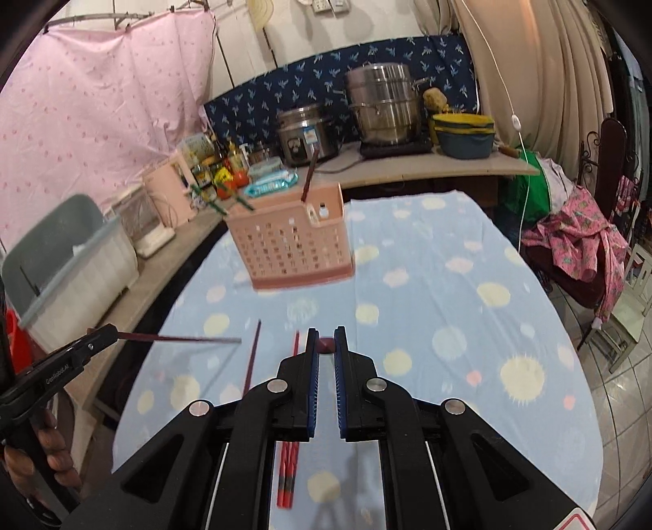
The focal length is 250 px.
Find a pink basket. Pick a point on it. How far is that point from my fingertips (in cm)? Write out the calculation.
Where the fingertips would meet: pixel (329, 343), depth: about 12.9 cm
Pink basket: pixel (290, 244), depth: about 38.9 cm
Forward = object depth - fingertip depth = 38.9 - 12.9 = 26.0 cm
Right of the fingertips: about -5.9 cm
Down from the fingertips: about -8.4 cm
Total distance = sqrt(forward^2 + right^2 + down^2) = sqrt(26.0^2 + (-5.9)^2 + (-8.4)^2) = 28.0 cm
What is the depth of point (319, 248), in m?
0.394
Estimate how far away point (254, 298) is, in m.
0.438
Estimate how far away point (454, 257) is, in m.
0.397
